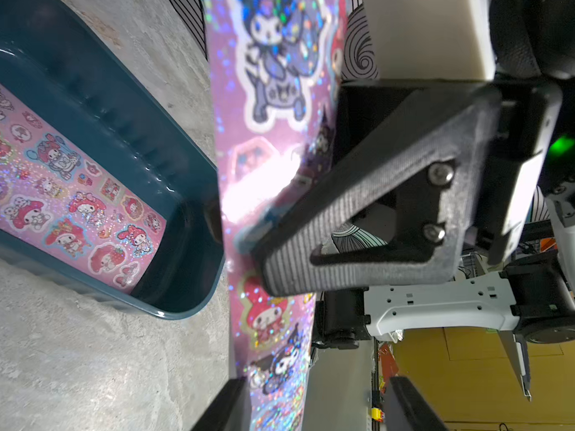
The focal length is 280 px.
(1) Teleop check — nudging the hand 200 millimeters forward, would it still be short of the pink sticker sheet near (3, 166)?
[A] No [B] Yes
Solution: [A] No
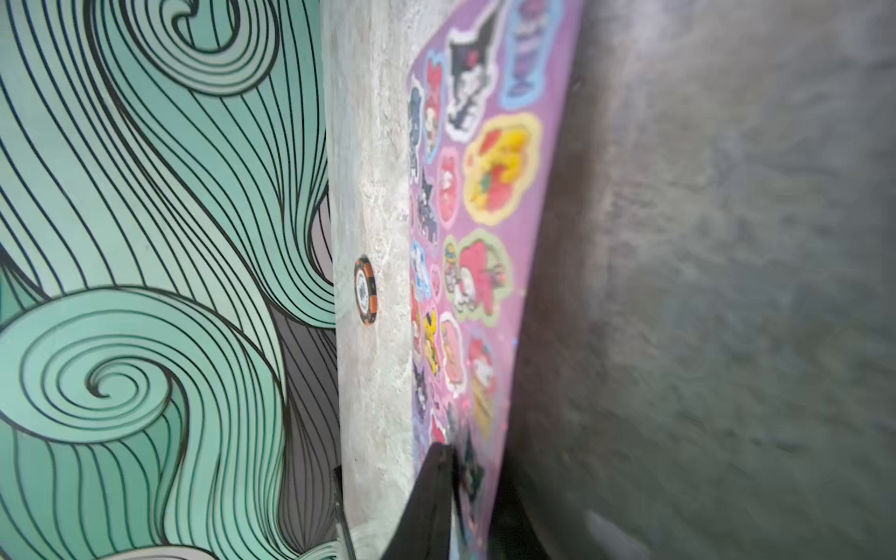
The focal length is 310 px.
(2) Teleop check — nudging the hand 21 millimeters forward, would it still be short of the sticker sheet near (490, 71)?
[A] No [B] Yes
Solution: [A] No
